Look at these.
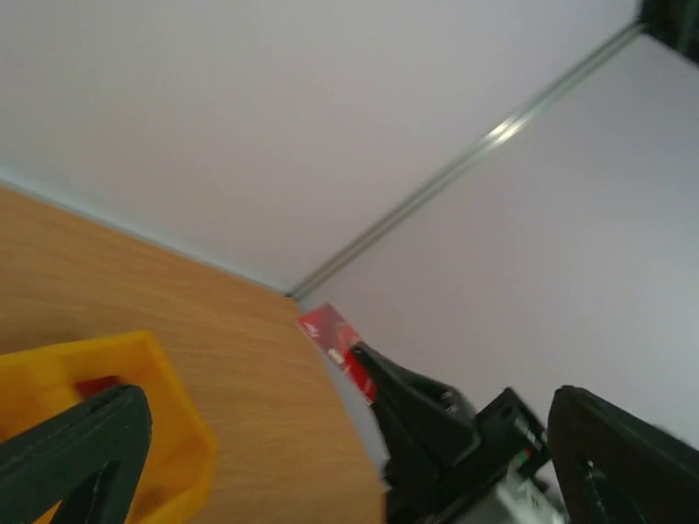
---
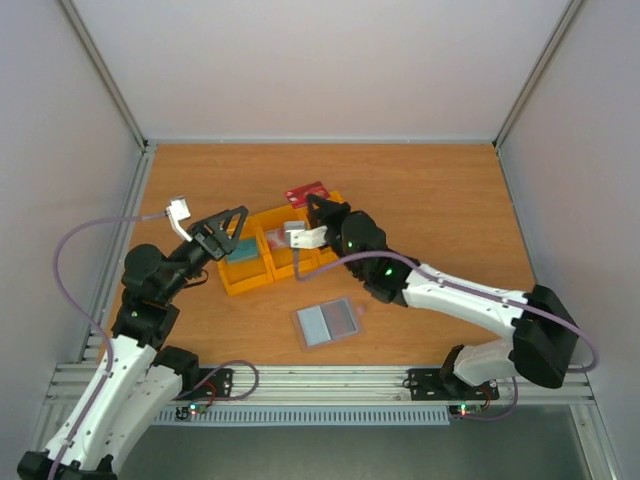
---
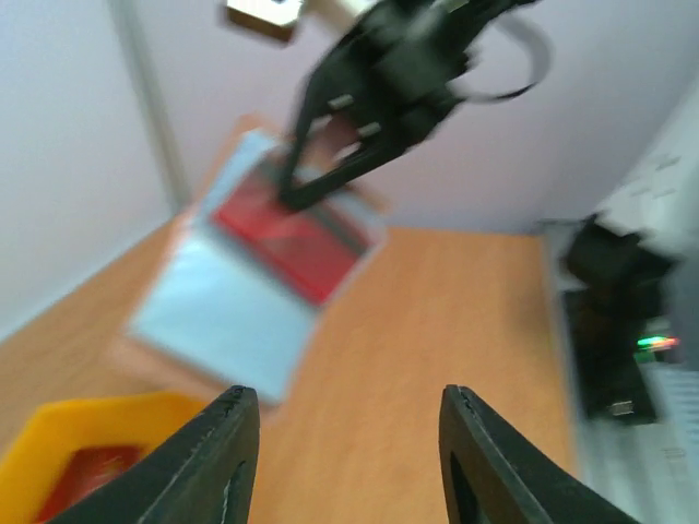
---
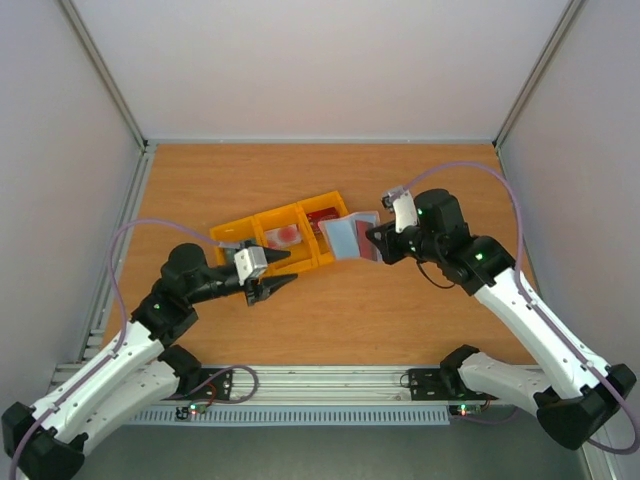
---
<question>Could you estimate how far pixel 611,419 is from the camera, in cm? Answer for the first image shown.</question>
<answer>7.6</answer>
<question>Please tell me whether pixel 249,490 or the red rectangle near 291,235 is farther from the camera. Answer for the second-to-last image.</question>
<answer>red rectangle near 291,235</answer>
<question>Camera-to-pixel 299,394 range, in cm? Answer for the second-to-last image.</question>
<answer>45.6</answer>
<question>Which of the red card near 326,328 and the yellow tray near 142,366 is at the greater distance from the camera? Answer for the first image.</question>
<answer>yellow tray</answer>
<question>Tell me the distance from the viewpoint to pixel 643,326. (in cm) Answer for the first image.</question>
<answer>69.8</answer>
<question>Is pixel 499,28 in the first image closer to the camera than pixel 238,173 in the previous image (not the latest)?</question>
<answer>No</answer>
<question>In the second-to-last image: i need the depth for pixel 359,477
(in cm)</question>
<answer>37.1</answer>
